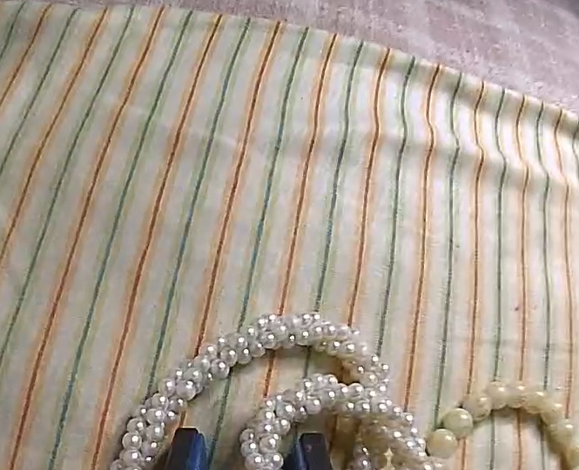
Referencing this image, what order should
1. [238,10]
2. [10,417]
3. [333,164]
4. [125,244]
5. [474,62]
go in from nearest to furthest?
[10,417], [125,244], [333,164], [238,10], [474,62]

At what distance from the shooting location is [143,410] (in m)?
0.11

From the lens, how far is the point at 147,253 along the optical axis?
0.435ft

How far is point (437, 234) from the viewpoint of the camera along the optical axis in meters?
0.16

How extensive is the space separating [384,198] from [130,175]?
0.07 meters

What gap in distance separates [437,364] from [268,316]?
48mm

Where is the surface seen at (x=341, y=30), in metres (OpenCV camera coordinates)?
(0.020, -0.077, 0.191)

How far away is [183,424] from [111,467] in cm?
1.9

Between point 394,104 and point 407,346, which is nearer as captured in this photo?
point 407,346

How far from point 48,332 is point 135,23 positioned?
106 mm

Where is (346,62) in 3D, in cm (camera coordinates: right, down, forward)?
(2.0, -6.0, 17.9)

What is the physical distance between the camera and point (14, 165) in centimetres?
13.4

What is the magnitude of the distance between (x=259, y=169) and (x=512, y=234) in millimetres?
84

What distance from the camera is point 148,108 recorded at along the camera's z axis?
0.15m

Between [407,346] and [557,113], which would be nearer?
[407,346]

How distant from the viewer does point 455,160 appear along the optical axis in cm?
17.1

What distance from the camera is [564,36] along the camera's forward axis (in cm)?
24.4

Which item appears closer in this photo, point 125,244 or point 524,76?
point 125,244

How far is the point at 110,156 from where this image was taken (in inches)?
5.57

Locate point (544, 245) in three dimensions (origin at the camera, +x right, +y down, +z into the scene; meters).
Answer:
(0.086, 0.001, 0.167)

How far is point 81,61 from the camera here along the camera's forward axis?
154mm

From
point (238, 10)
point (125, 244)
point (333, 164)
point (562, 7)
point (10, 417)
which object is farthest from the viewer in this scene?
point (562, 7)

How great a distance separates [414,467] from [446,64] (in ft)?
0.49
